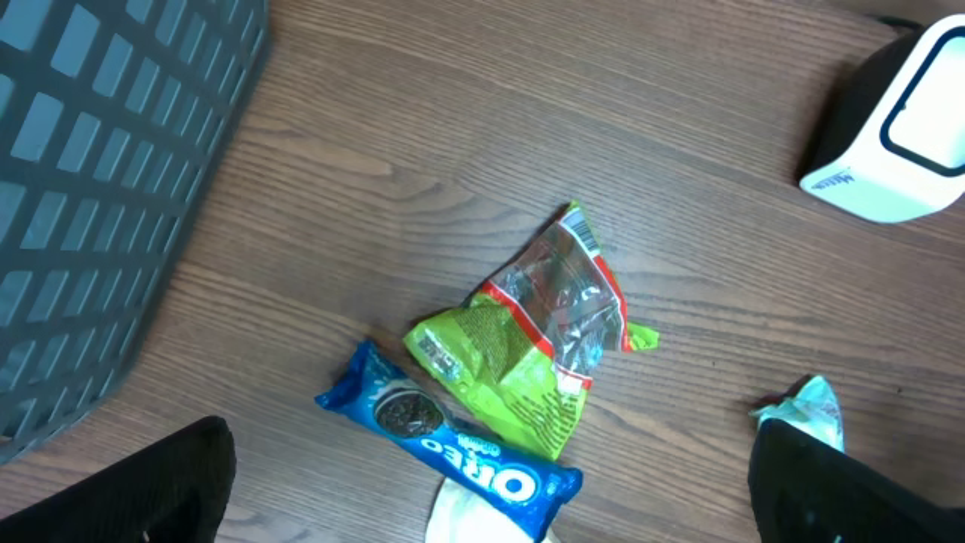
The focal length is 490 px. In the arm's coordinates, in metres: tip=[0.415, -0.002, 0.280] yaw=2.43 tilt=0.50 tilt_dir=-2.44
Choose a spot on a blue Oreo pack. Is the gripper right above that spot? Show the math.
Blue Oreo pack: pixel (377, 397)
Where the gripper would land: (451, 334)
Offset right in the picture ≈ -0.051 m
Offset up in the picture ≈ -0.044 m
Picture right, in the arm's axes = (cos(yaw), sin(yaw)) = (cos(2.43), sin(2.43)) = (-0.757, 0.653)
Picture up, in the arm's axes = (-sin(yaw), cos(yaw)) = (-0.653, -0.757)
Move = offset right · picture right + offset up · picture up = -0.051 · (-0.757, 0.653) + (-0.044) · (-0.653, -0.757) = (0.067, 0.000) m
Target = tip + move = (0.415, -0.002) + (0.067, 0.000) = (0.482, -0.002) m
Length of the move = √(0.067² + 0.000²) = 0.067 m
Lined up (within 0.02 m)? 0.067 ≥ 0.02, so no
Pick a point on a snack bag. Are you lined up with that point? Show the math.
Snack bag: pixel (510, 347)
Where the gripper would land: (451, 334)
Offset right in the picture ≈ 0.041 m
Offset up in the picture ≈ -0.008 m
Picture right, in the arm's axes = (cos(yaw), sin(yaw)) = (cos(2.43), sin(2.43)) = (-0.757, 0.653)
Picture up, in the arm's axes = (-sin(yaw), cos(yaw)) = (-0.653, -0.757)
Move = offset right · picture right + offset up · picture up = 0.041 · (-0.757, 0.653) + (-0.008) · (-0.653, -0.757) = (-0.026, 0.033) m
Target = tip + move = (0.415, -0.002) + (-0.026, 0.033) = (0.389, 0.031) m
Length of the move = √((-0.026)² + 0.033²) = 0.042 m
Lined up (within 0.02 m)? 0.042 ≥ 0.02, so no
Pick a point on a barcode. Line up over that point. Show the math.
Barcode: pixel (575, 223)
Where the gripper would land: (451, 334)
Offset right in the picture ≈ 0.088 m
Offset up in the picture ≈ 0.081 m
Picture right, in the arm's axes = (cos(yaw), sin(yaw)) = (cos(2.43), sin(2.43)) = (-0.757, 0.653)
Picture up, in the arm's axes = (-sin(yaw), cos(yaw)) = (-0.653, -0.757)
Move = offset right · picture right + offset up · picture up = 0.088 · (-0.757, 0.653) + 0.081 · (-0.653, -0.757) = (-0.120, -0.004) m
Target = tip + move = (0.415, -0.002) + (-0.120, -0.004) = (0.295, -0.006) m
Length of the move = √((-0.120)² + (-0.004)²) = 0.120 m
Already lined up (within 0.02 m)? 0.120 ≥ 0.02, so no
